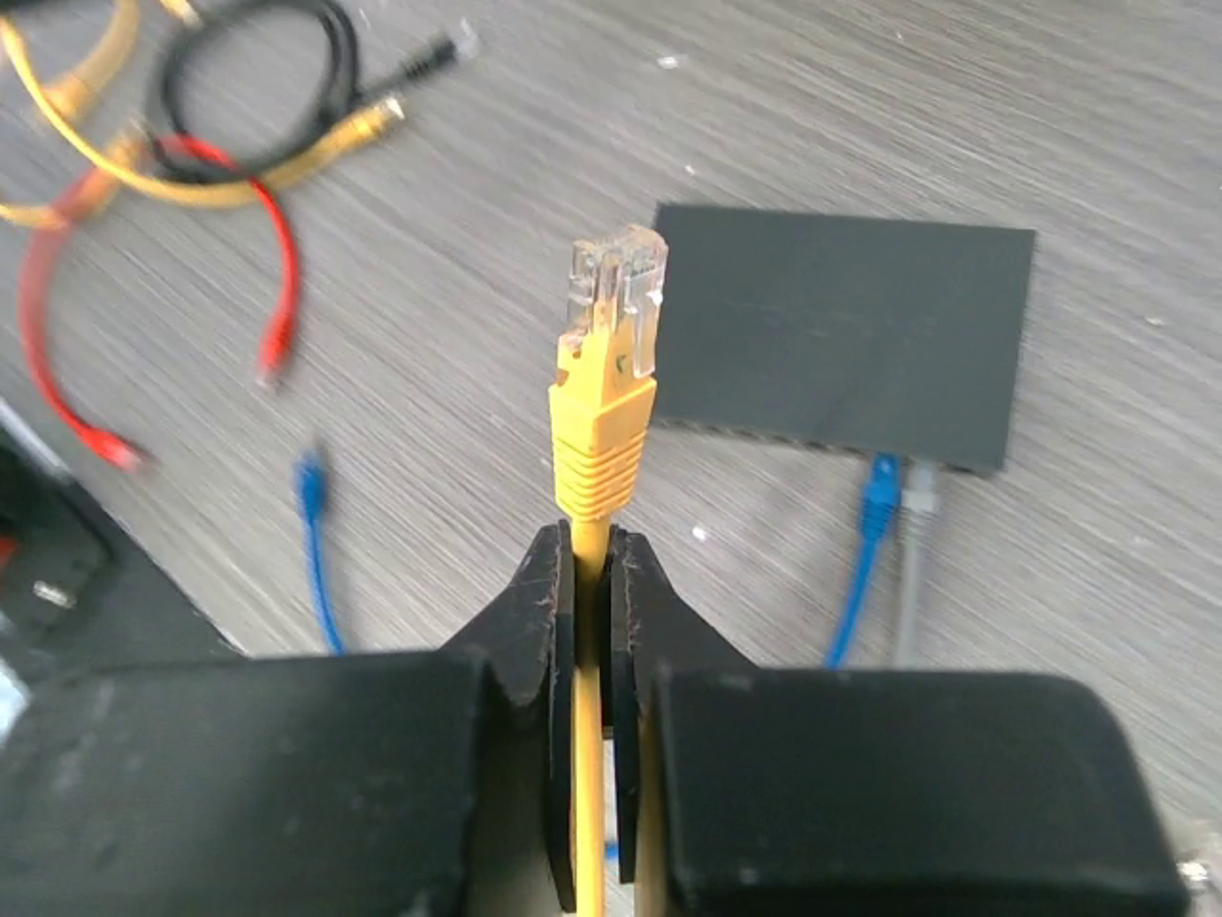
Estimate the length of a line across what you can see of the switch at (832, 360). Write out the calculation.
Real size ≈ 10.0 cm
Edges: (825, 448), (845, 217)
Size in pixels = sqrt((845 - 825)^2 + (448 - 217)^2) = 232 px
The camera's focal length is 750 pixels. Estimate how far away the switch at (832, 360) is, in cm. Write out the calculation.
Distance = focal length * real size / size in pixels = 750 * 10.0 / 232 = 32.3 cm
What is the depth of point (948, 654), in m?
0.300
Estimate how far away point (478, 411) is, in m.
0.371
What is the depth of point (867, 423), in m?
0.300
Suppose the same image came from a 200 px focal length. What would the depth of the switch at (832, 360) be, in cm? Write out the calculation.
Distance = focal length * real size / size in pixels = 200 * 10.0 / 232 = 8.6 cm
